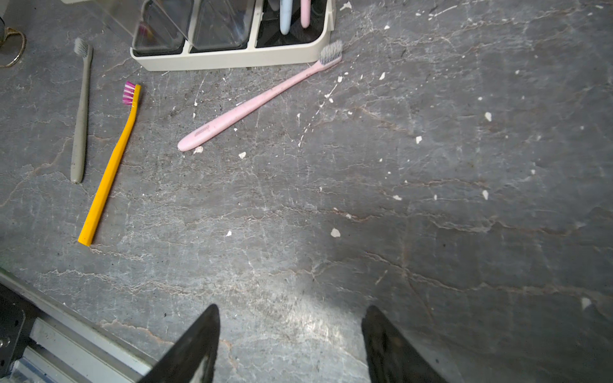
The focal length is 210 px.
Q: What lateral offset separates the toothbrush @ (330, 55) from the gripper's fingertips?
A: Right by 3.0 centimeters.
Q: Could you work out the full three-part move from my fingertips to the grey-green stick?
A: Left by 28.5 centimeters, up by 11.9 centimeters, forward by 27.1 centimeters.
Q: Question for the scene: gripper goes 34 centimeters ahead in its facing direction — is the toothbrush @ (330, 55) still beyond it? Write 1 for yes and 0 for no.
A: 0
Q: Based on the hand-eye camera, up or down to aim at the toothbrush @ (330, 55)?
A: Up.
